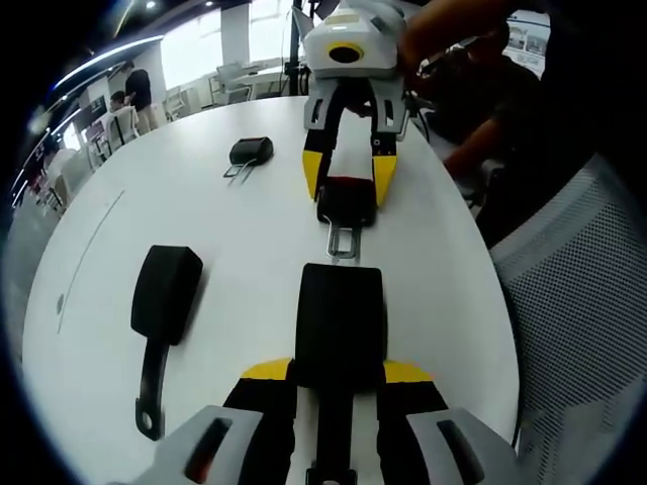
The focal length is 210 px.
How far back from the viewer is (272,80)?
125.3cm

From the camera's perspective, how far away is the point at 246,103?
1.534 feet

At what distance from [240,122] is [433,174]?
0.392 meters

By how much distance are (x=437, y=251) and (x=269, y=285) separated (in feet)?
0.472

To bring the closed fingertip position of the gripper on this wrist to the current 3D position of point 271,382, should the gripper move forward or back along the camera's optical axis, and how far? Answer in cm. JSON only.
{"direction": "back", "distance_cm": 3.7}

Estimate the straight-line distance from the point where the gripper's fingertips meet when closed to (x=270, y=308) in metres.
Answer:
0.059

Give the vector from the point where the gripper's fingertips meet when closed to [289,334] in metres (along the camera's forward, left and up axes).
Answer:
(0.016, 0.033, 0.008)

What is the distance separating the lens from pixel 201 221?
0.188 m

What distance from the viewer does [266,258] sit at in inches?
6.50

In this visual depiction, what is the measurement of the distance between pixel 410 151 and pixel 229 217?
10.59 inches

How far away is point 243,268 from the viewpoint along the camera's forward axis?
0.521ft

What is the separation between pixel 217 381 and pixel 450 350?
162mm

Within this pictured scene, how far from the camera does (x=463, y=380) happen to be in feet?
0.369

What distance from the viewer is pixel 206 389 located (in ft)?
0.343

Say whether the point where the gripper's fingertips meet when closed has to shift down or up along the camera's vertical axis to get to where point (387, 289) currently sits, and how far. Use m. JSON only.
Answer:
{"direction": "up", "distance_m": 0.036}

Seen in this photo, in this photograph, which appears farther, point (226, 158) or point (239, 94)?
point (239, 94)

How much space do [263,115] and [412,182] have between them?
14.34 inches

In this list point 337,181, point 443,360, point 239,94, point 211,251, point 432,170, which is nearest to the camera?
point 443,360

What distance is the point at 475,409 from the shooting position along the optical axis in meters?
0.098

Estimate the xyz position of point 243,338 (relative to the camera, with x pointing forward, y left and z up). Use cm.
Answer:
(12.8, 6.1, -5.4)

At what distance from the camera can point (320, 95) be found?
16.2cm

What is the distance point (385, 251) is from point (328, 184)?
81 millimetres

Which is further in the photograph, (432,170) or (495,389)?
(432,170)

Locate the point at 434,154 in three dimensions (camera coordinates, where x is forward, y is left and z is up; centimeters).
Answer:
(28.7, -16.1, 16.8)

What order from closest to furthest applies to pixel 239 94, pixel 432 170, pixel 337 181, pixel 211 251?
pixel 211 251, pixel 337 181, pixel 432 170, pixel 239 94

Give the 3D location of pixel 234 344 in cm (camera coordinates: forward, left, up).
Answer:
(12.5, 6.8, -5.8)

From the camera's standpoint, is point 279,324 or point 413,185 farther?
point 413,185
